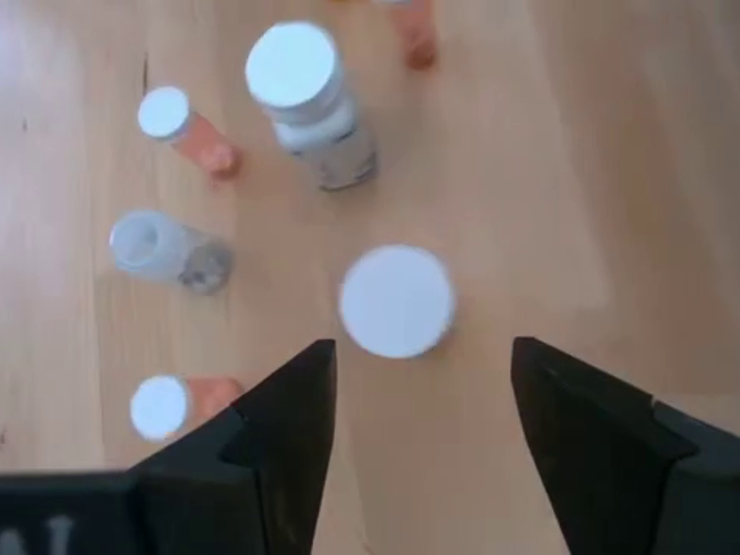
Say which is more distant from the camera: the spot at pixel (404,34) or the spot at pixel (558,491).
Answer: The spot at pixel (404,34), it's more distant.
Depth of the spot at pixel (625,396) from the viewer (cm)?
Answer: I'd estimate 7.6cm.
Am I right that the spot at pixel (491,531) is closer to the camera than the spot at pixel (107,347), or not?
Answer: Yes
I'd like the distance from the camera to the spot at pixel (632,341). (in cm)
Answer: 23.5cm from the camera.
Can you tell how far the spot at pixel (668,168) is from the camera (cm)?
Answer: Its depth is about 24.7cm.
